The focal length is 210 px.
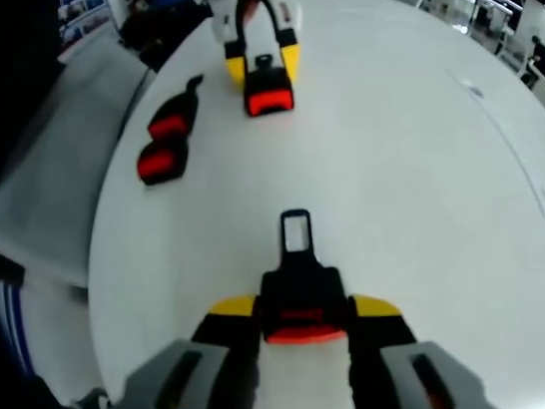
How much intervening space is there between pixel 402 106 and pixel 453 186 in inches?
4.43

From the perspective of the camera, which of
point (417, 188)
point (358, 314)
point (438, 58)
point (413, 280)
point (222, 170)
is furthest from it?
point (438, 58)

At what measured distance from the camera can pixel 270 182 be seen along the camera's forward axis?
0.172 metres

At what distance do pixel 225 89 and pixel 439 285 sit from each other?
31.9cm

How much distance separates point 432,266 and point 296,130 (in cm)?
16.9

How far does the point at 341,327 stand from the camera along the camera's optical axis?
97 mm

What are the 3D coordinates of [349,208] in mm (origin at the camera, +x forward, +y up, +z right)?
(151, -3, 58)

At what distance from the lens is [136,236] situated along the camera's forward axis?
0.564ft

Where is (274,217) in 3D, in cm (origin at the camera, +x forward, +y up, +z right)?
(15.7, -1.0, 0.2)

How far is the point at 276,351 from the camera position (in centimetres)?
11.5

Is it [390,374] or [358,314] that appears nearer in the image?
[390,374]

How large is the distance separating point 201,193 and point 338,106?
0.543 feet

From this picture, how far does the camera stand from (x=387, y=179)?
156 mm

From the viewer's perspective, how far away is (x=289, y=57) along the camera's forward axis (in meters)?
0.187

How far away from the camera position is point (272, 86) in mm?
185

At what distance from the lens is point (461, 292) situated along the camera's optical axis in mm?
103

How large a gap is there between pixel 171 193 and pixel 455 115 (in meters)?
0.350

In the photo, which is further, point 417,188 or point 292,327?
point 417,188

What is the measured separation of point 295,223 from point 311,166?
5.4 cm

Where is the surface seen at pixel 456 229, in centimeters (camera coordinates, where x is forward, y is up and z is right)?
(12.5, -2.1, 15.1)

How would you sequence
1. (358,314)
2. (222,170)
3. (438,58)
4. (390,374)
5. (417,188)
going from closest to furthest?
(390,374)
(358,314)
(417,188)
(222,170)
(438,58)

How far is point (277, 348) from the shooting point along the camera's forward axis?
0.116m

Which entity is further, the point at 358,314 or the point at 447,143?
the point at 447,143
